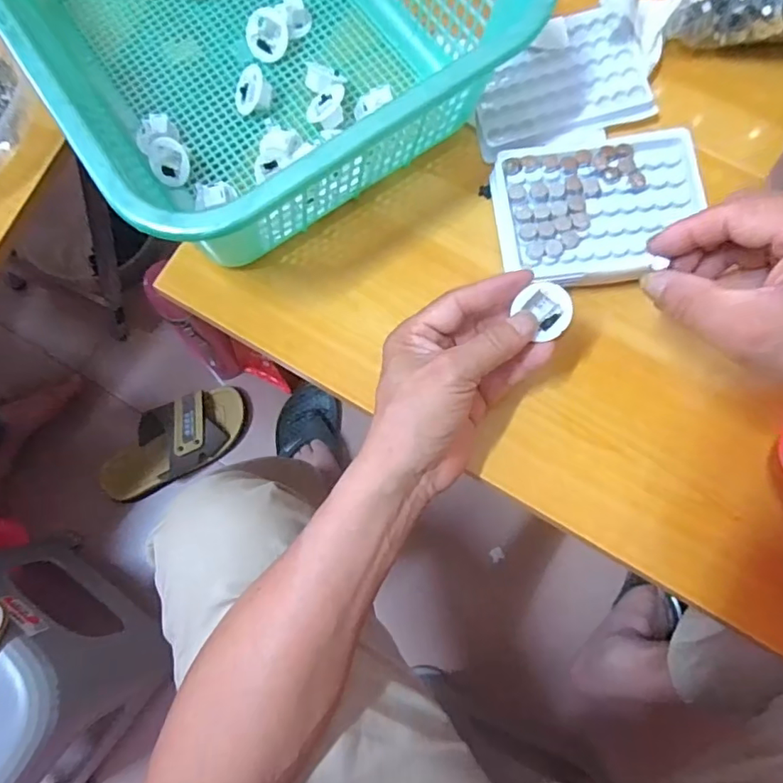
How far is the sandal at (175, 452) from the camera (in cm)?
85.4
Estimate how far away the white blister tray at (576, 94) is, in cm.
39.5
